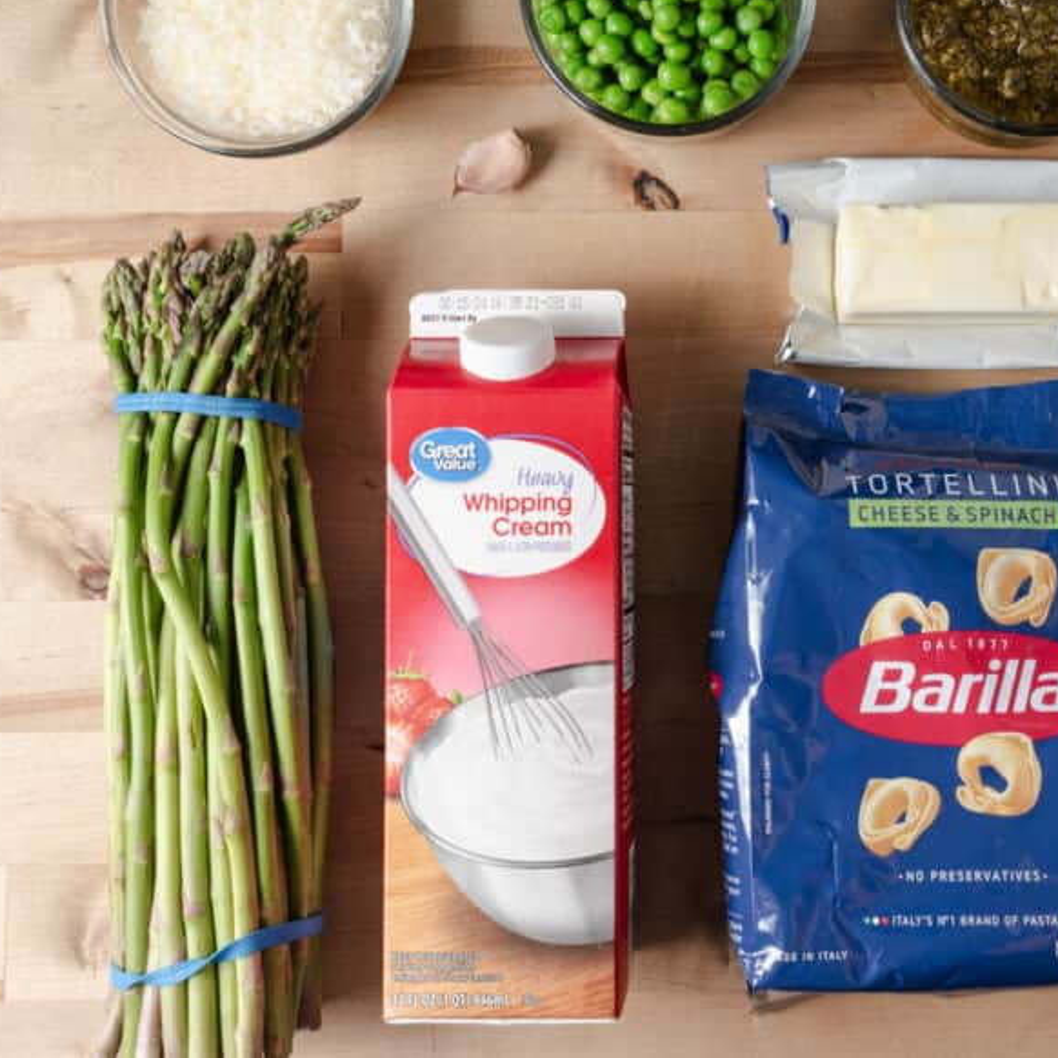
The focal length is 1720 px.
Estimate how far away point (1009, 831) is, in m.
0.521
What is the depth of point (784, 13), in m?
0.552
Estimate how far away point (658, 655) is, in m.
0.566
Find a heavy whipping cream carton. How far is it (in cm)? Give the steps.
Pixel: (508, 660)
Edge pixels: (500, 1017), (513, 291)
Size in pixels = √((513 − 500)² + (1017 − 291)²) = 726 px
True size ≈ 21.3 cm
Depth = focal length × true size / size in pixels = 1720 × 21.3 / 726 = 50.5 cm
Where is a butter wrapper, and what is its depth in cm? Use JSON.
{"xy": [951, 340], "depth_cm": 56.5}
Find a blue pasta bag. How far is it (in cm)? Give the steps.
Pixel: (957, 691)
Edge pixels: (929, 395), (980, 982)
Size in pixels = √((980 − 929)² + (982 − 395)²) = 589 px
True size ≈ 17.9 cm
Depth = focal length × true size / size in pixels = 1720 × 17.9 / 589 = 52.3 cm
